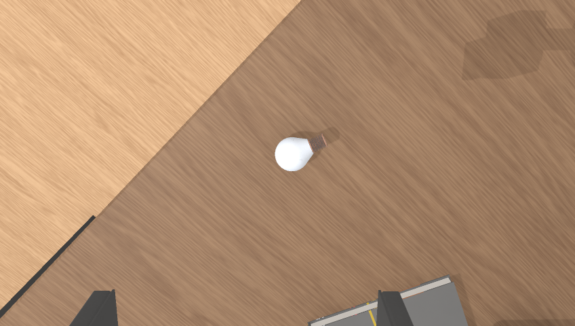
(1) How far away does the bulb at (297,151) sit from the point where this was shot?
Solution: Roughly 374 millimeters.
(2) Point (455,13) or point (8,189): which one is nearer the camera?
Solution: Point (455,13).
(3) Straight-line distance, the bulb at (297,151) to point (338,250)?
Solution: Roughly 101 millimeters.
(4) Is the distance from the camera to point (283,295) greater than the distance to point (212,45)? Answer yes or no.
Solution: No.
